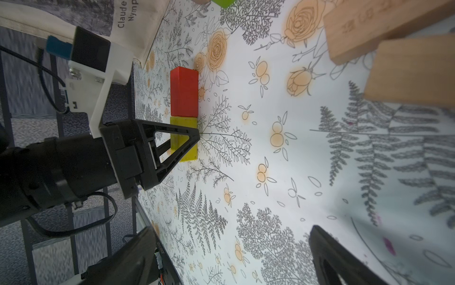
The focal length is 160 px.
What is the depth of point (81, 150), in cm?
14.5
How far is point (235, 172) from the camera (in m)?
0.176
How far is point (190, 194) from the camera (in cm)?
26.4
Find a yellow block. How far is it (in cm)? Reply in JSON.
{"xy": [188, 122], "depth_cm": 22.0}
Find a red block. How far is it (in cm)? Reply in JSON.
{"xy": [184, 76], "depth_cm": 21.1}
